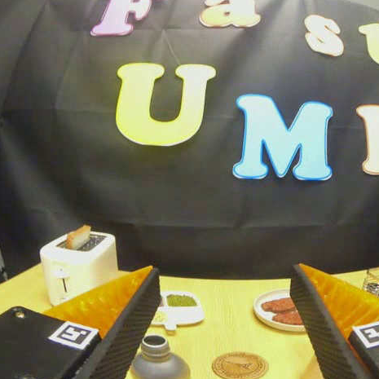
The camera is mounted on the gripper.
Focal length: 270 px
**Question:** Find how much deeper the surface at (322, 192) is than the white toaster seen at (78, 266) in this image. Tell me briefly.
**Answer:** Around 12.8 inches deeper.

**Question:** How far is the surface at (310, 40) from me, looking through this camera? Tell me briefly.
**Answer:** Approximately 30.6 inches.

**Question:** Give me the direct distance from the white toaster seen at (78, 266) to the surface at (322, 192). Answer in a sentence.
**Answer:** I'd say 28.1 inches.

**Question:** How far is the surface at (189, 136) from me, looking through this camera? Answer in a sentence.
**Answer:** It's about 30.2 inches away.

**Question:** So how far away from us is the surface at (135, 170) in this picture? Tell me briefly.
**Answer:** Roughly 30.4 inches from the viewpoint.

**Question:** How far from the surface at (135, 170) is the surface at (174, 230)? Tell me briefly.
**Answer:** Around 9.0 inches, point to point.

